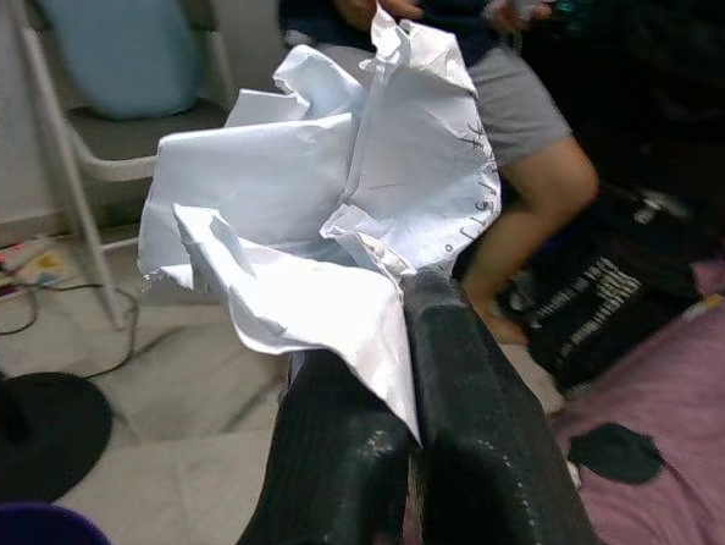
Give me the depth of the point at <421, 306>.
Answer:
The range from the camera to the point at <421, 306> is 7.8 cm.
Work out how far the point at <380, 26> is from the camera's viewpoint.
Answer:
In camera coordinates, the point at <380, 26> has a depth of 10.2 cm.
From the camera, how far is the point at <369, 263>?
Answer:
The z-distance from the camera to the point at <369, 263> is 9.4 cm.
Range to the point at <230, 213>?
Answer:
The distance from the camera to the point at <230, 213> is 10.0 cm.
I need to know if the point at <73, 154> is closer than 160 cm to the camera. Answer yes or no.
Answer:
yes
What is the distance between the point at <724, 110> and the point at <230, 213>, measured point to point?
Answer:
The straight-line distance between the point at <724, 110> and the point at <230, 213> is 102.5 cm.
